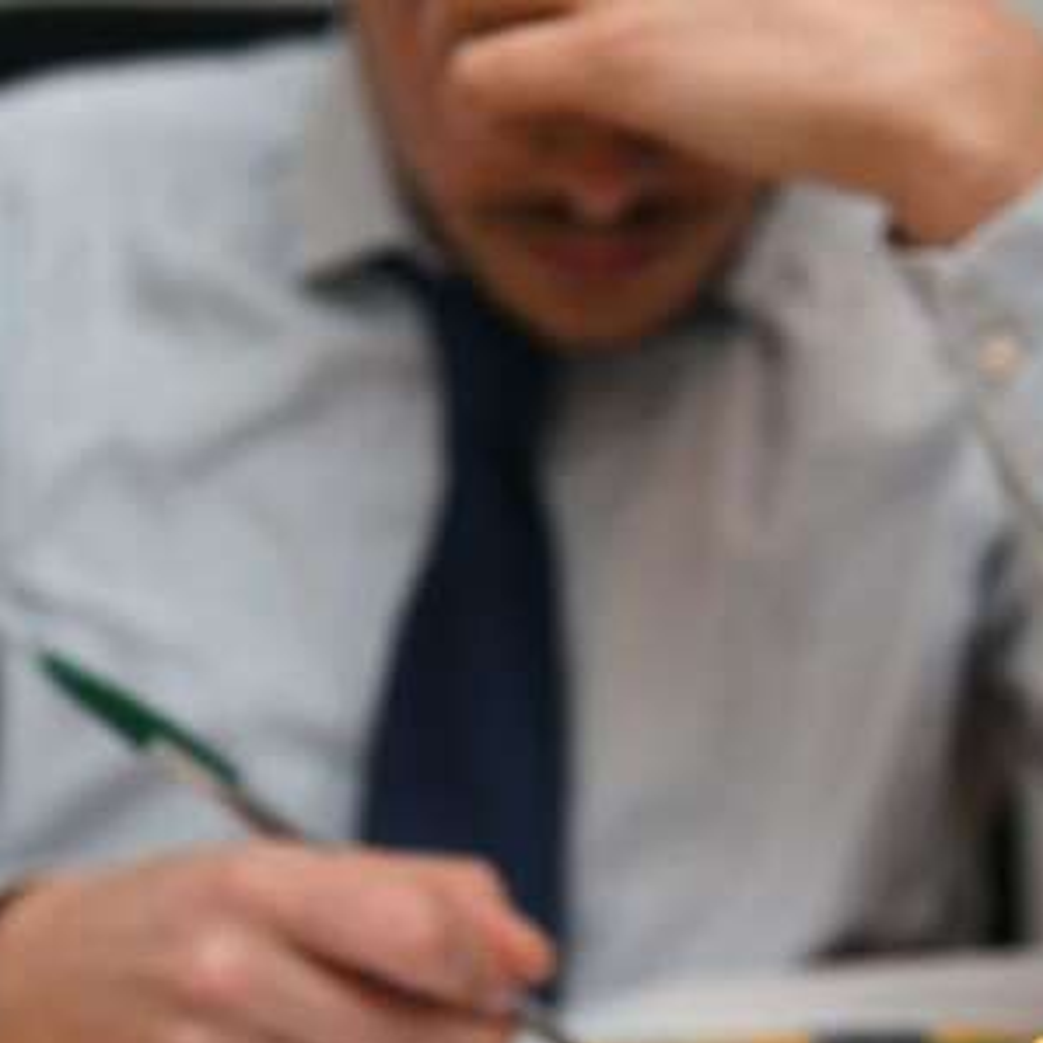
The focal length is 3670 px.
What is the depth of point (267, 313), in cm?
131.2
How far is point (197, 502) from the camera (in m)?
1.31
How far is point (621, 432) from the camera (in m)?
1.29
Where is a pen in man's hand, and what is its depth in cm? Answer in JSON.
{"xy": [229, 792], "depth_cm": 108.0}
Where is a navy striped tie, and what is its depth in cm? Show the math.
Location: (481, 631)
Opposite edges: (481, 295), (509, 890)
Apparent size = √((509 − 481)² + (890 − 295)²) = 596 px
Real size ≈ 20.0 cm
Distance from the camera = focal length × real size / apparent size = 3670 × 20.0 / 596 = 123.2 cm
